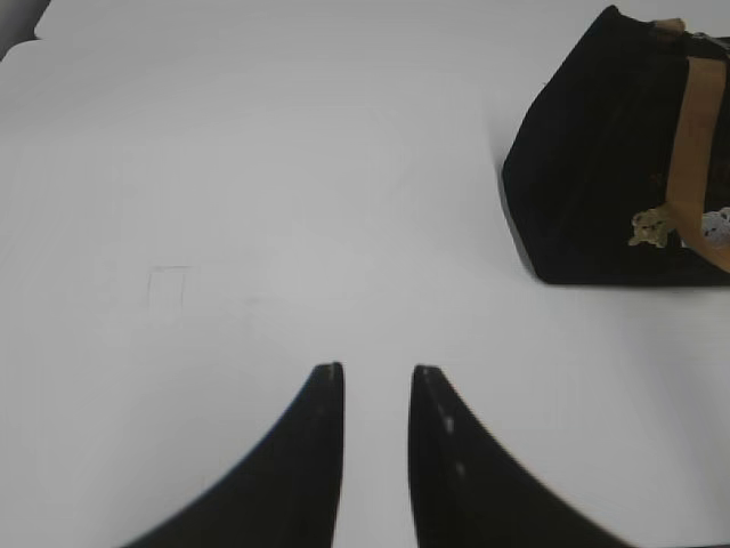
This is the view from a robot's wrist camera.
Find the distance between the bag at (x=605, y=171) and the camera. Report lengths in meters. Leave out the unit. 0.35
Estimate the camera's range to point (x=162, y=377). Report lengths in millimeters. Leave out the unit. 322
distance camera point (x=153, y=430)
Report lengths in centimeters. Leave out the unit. 30
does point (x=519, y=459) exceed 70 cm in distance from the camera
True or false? false
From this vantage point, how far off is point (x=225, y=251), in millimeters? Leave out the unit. 385
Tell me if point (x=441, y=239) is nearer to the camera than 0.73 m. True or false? true
